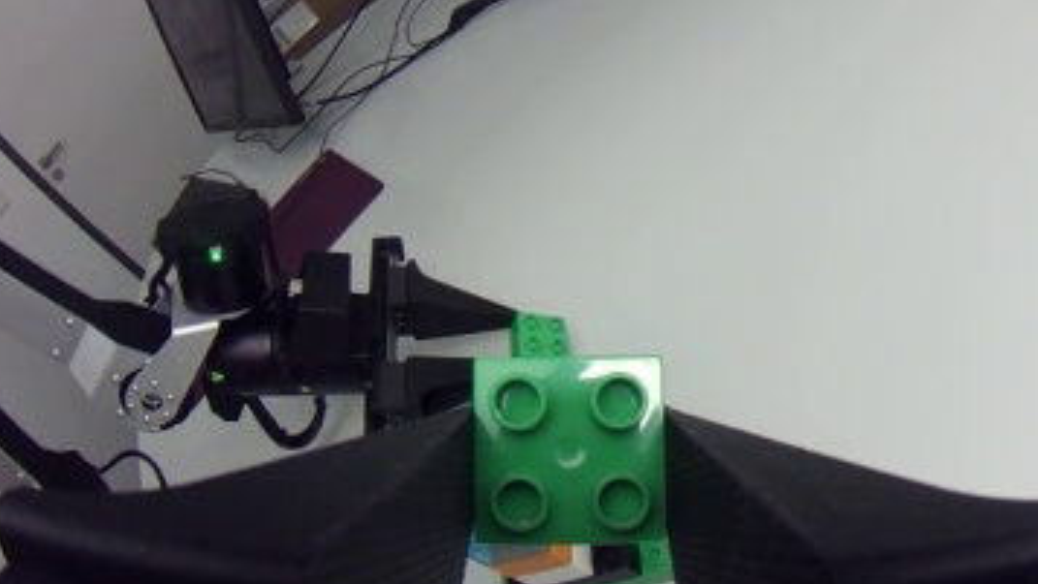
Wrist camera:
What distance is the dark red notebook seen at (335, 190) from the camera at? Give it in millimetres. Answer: 785 millimeters.
